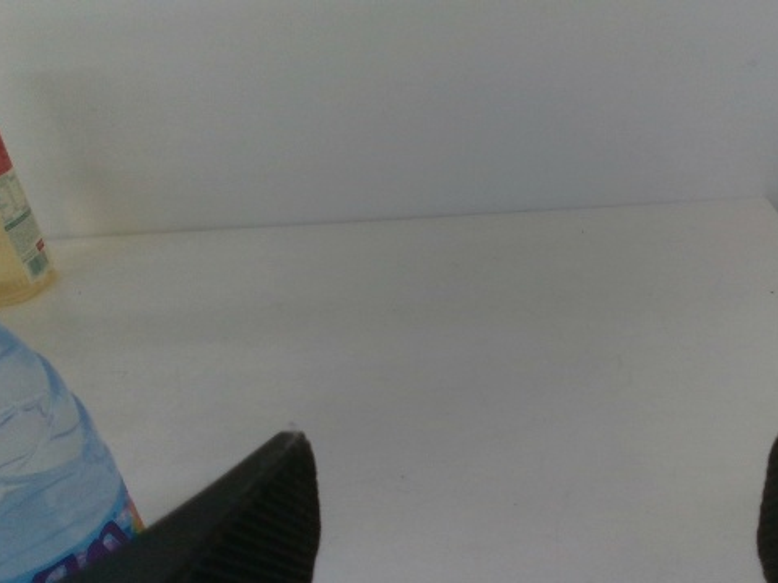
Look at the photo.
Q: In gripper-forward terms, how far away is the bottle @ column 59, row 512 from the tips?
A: approximately 9.6 cm
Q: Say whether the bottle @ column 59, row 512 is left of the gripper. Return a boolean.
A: true
